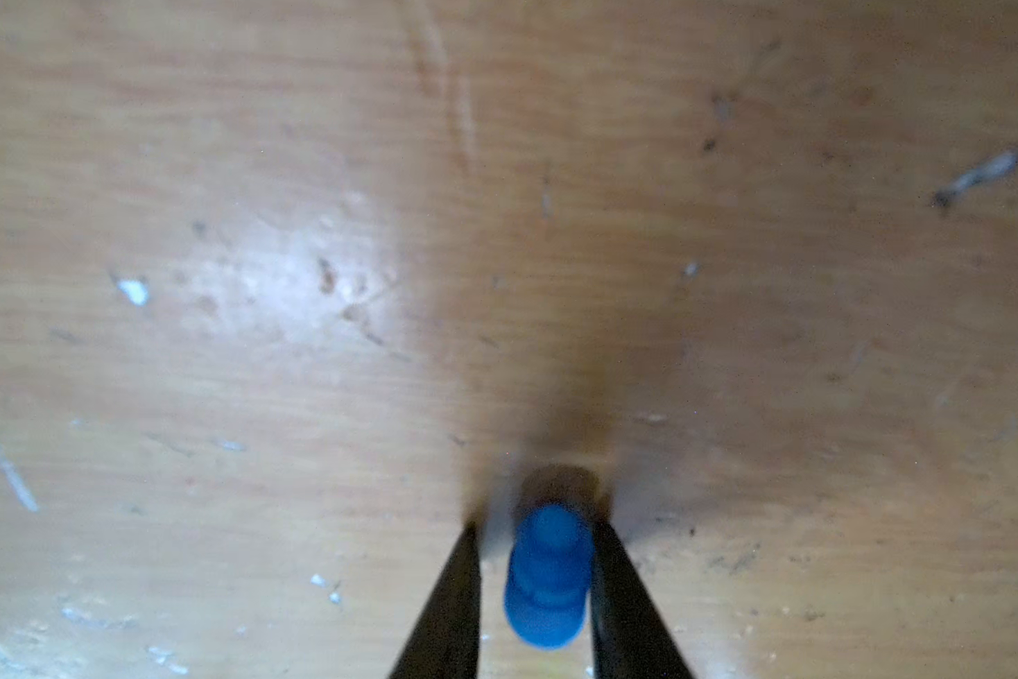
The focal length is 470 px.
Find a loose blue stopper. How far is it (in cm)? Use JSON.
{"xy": [546, 584], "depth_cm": 7.5}
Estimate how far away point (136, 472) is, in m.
0.08
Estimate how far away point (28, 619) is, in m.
0.11
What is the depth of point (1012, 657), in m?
0.12
